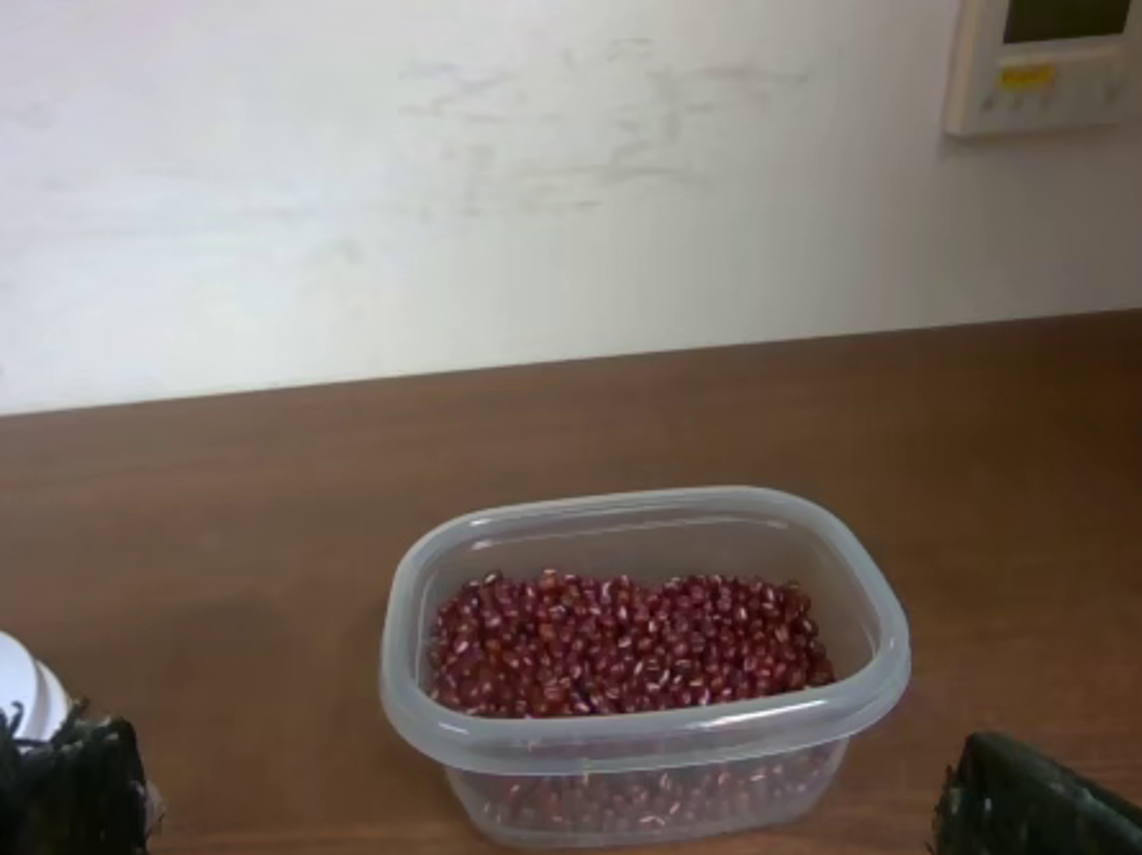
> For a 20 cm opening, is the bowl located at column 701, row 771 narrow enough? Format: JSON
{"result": true}
